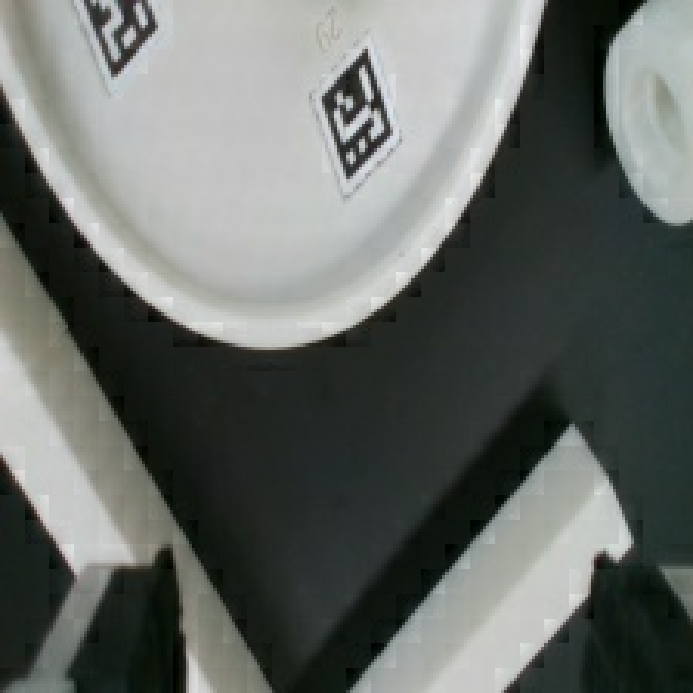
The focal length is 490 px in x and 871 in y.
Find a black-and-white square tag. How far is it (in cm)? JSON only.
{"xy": [354, 109], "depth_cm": 18.4}
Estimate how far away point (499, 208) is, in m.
0.20
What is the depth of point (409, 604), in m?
0.23
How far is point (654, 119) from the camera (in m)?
0.17
